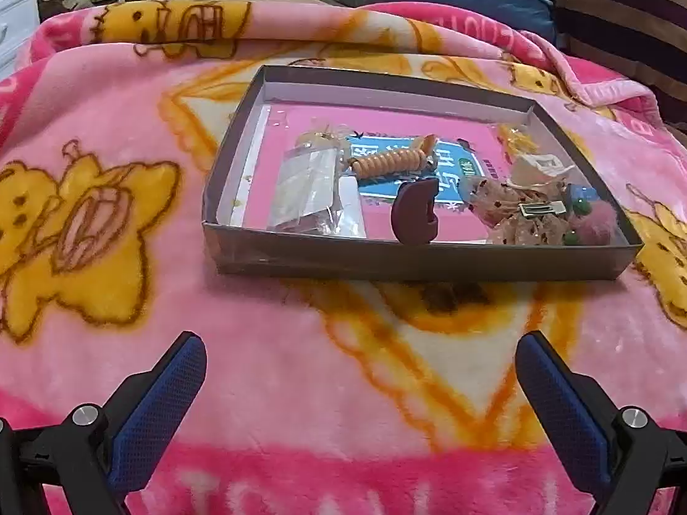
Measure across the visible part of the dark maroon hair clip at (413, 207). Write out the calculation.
Real size ≈ 3.1 cm
Opposite edges: (413, 181), (413, 245)
Size in pixels = 245 − 181 = 64 px
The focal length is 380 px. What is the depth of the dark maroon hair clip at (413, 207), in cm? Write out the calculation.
Depth = focal length × real size ÷ size in pixels = 380 × 3.1 ÷ 64 = 18.4 cm
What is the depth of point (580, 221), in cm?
23.6
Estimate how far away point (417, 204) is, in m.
0.18
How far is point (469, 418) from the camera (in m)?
0.17
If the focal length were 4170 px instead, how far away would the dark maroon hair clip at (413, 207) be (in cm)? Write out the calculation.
Depth = focal length × real size ÷ size in pixels = 4170 × 3.1 ÷ 64 = 202.0 cm
